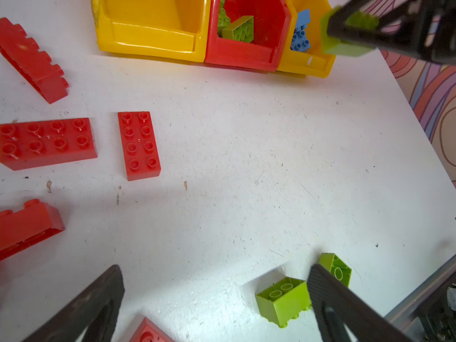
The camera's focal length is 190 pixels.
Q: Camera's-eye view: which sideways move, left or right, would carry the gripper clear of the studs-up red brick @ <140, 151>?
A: right
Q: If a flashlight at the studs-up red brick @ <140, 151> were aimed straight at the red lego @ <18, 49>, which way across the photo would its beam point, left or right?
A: left
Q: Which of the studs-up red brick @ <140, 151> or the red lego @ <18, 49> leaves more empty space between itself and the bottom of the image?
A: the red lego
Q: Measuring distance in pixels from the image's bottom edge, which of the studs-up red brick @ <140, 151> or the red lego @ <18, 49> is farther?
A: the red lego
